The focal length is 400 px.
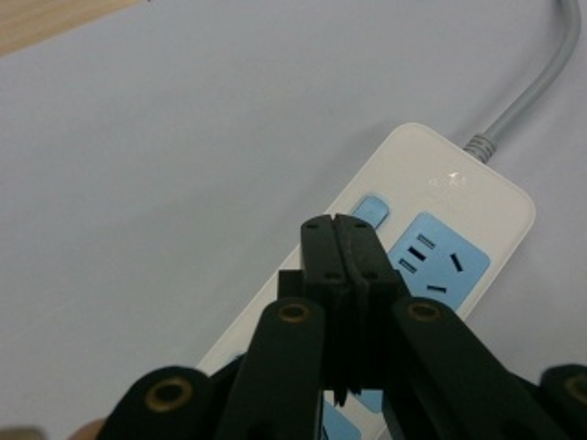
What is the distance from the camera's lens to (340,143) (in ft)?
0.691

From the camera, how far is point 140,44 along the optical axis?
9.44 inches

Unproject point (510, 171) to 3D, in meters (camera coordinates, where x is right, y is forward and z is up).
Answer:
(0.110, 0.198, 0.025)

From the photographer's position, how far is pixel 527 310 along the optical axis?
0.181m

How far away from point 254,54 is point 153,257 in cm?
12.8

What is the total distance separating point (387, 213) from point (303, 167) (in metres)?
0.060

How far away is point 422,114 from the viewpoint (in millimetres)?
211

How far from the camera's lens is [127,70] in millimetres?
236

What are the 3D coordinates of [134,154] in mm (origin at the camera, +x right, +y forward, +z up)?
(-87, 220, 36)

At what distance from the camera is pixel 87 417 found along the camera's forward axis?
18.6cm

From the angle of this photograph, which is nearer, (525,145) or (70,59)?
(525,145)

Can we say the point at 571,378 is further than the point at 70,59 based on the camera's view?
No

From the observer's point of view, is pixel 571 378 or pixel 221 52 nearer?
pixel 571 378

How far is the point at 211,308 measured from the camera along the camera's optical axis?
7.64 inches

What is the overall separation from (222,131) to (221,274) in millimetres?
78

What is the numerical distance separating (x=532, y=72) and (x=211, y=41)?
0.181 metres

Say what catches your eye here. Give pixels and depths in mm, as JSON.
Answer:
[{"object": "small blue switch button", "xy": [371, 211], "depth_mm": 166}]

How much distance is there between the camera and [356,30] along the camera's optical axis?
0.228 meters
